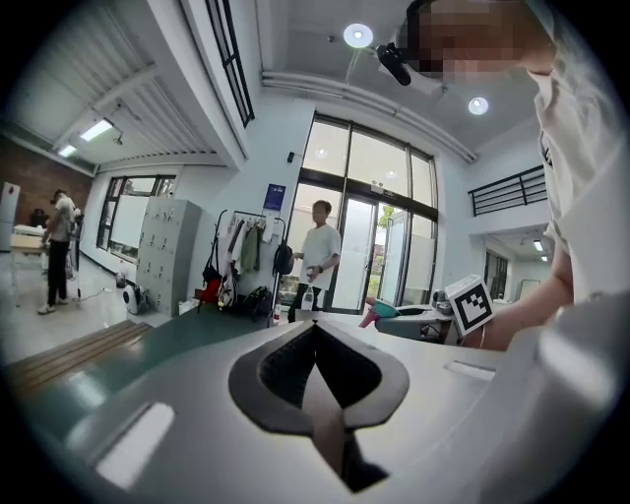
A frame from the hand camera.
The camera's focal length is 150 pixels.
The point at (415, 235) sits 2.96 metres from the camera.
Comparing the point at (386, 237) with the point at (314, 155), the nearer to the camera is the point at (314, 155).
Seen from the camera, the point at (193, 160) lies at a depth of 2.04 metres.
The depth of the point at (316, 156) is 2.73 metres.
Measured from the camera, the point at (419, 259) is 2.95 metres away.
